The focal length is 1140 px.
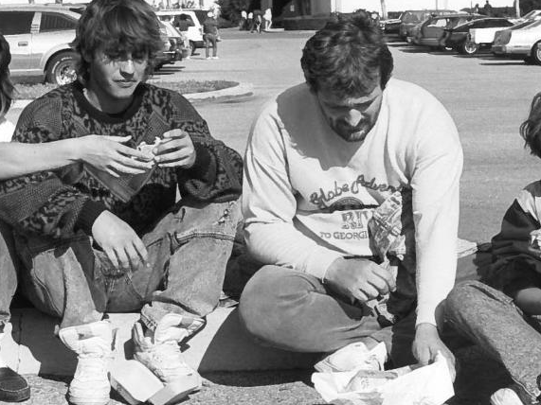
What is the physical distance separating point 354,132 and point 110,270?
3.38 ft

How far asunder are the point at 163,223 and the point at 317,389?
96 cm

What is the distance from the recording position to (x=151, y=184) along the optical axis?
422cm

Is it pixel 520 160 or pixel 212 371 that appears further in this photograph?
pixel 520 160

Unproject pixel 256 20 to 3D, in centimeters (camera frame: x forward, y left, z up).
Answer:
(7827, 98, 1255)

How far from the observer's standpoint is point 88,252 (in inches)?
157

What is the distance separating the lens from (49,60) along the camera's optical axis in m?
21.6

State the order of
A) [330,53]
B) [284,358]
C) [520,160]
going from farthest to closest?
[520,160] > [284,358] > [330,53]

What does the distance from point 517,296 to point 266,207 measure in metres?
0.93

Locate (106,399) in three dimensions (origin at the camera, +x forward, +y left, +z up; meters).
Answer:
(3.93, 0.56, -0.68)

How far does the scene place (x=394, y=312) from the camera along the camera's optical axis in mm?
4144

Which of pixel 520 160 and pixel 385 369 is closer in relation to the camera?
pixel 385 369

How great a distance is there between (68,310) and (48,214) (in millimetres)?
341

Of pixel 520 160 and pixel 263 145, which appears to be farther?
pixel 520 160

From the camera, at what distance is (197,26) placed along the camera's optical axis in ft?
135

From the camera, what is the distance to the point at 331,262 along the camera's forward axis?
12.9ft

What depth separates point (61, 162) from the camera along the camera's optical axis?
3918 mm

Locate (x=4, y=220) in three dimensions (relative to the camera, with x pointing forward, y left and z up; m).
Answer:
(3.93, 0.92, -0.06)

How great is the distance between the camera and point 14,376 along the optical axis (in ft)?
13.2

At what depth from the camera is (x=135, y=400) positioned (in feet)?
12.9

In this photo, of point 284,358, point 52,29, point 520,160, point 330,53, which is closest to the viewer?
point 330,53

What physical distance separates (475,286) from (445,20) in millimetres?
40729

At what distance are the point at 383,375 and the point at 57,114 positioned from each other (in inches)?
58.8
